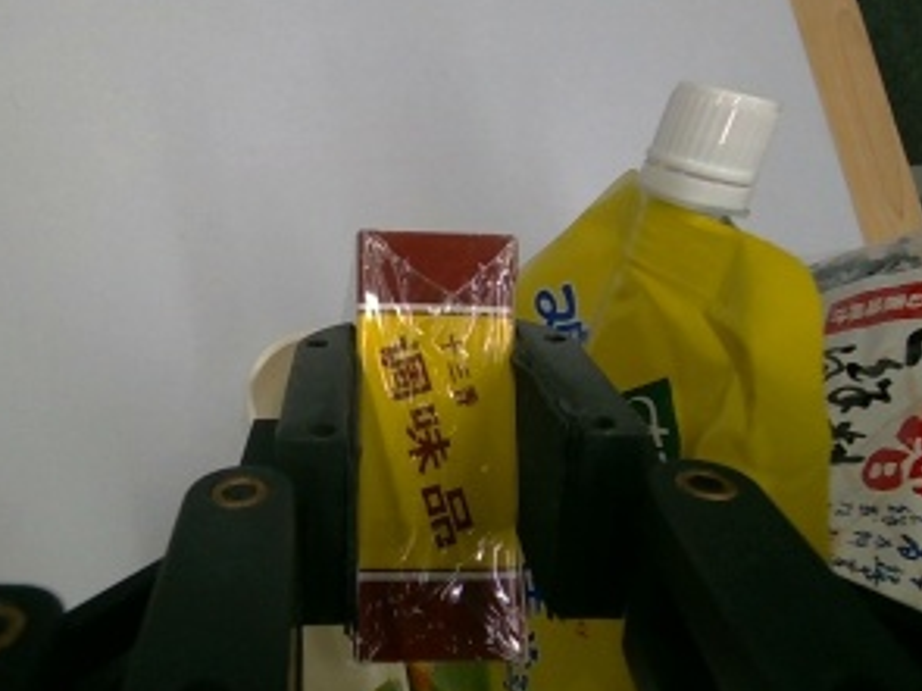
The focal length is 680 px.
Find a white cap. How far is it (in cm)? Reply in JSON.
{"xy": [720, 120], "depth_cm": 12.1}
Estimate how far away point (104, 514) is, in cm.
27.2
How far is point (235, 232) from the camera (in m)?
0.30
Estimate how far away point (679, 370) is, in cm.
13.0
